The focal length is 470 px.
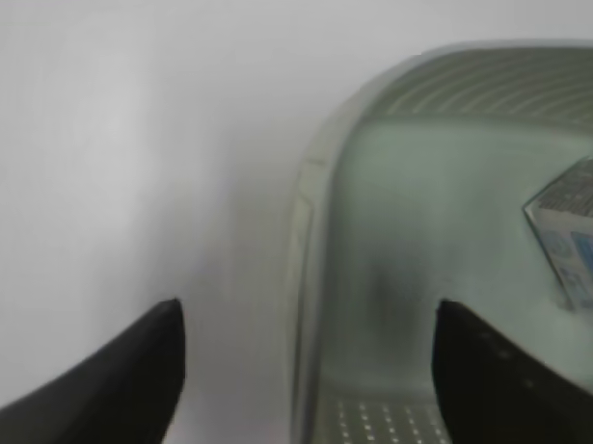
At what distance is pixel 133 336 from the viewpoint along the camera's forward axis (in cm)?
9.8

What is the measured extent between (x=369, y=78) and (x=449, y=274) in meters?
0.085

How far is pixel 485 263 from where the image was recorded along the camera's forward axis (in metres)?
0.198

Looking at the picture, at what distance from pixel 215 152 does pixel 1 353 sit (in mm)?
104

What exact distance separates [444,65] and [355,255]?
8.1 centimetres

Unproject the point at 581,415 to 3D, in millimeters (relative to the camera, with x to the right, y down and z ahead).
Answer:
(42, 29, 71)

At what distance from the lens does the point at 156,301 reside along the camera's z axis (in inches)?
7.06

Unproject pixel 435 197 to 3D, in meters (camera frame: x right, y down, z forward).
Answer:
(0.055, -0.010, 0.188)

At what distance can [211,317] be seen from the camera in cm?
18.5

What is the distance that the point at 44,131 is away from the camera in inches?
6.33

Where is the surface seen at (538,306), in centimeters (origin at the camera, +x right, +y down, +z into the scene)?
(10.7, 3.7, 21.1)

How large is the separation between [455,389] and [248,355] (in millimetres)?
103

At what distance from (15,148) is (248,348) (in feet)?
0.360

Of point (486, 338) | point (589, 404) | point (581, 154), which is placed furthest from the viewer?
point (581, 154)

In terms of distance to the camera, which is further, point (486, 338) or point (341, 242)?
point (341, 242)

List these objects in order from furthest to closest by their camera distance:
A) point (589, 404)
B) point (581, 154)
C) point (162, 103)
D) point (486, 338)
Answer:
point (581, 154), point (162, 103), point (486, 338), point (589, 404)

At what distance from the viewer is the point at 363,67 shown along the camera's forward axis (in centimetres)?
17.8

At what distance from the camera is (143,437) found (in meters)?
0.095

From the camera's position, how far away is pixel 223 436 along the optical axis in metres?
0.195

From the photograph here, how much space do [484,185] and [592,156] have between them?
50mm

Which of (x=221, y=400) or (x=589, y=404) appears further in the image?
(x=221, y=400)

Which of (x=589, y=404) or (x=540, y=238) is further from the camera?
(x=540, y=238)

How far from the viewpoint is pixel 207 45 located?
0.542ft
